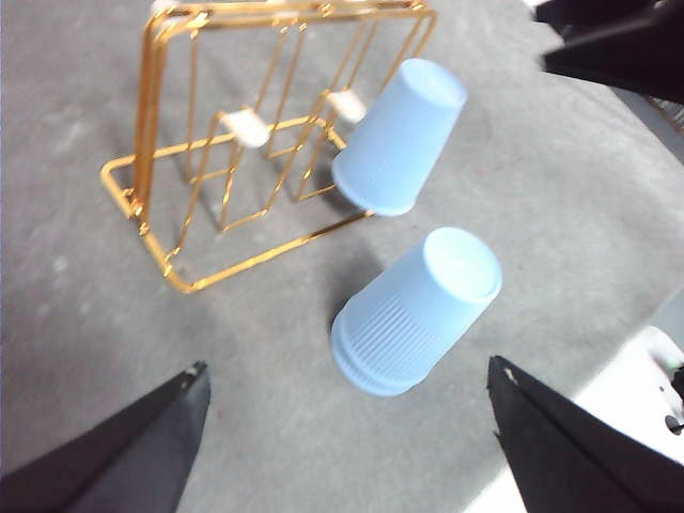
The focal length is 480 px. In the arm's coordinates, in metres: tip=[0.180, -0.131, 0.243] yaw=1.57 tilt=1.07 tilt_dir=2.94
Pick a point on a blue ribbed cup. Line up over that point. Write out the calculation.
Blue ribbed cup: pixel (395, 328)
Going straight down, the gripper lands: below the picture
Error right in the picture: about 0.084 m
Error up in the picture: about 0.110 m
Picture right, in the arm's axes = (cos(yaw), sin(yaw)) = (cos(1.57), sin(1.57)) = (0.001, 1.000)
Picture up, in the arm's axes = (-sin(yaw), cos(yaw)) = (-1.000, 0.001)
Move = error right * picture right + error up * picture up = 0.084 * (0.001, 1.000) + 0.110 * (-1.000, 0.001) = (-0.110, 0.084) m
New position = tip + move = (0.180, -0.131) + (-0.110, 0.084) = (0.070, -0.047) m
Length of the move = sqrt((-0.110)^2 + 0.084^2) = 0.138 m
Lined up already (within 0.02 m)? 0.138 >= 0.02, so no
